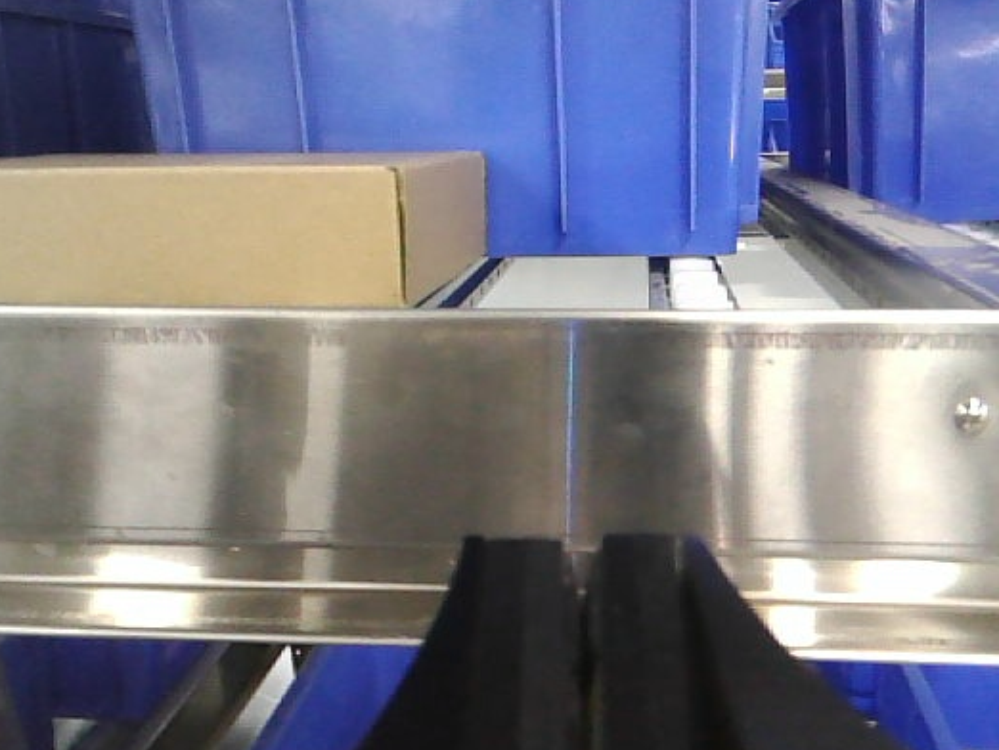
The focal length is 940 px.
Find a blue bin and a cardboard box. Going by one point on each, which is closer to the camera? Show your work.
Blue bin: at (582, 48), depth ≈ 43.8 cm
Cardboard box: at (255, 228), depth ≈ 29.6 cm
Comparison: 29.6 < 43.8
Closer: cardboard box
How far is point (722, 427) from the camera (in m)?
0.252
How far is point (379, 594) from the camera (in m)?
0.272
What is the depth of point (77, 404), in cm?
26.7
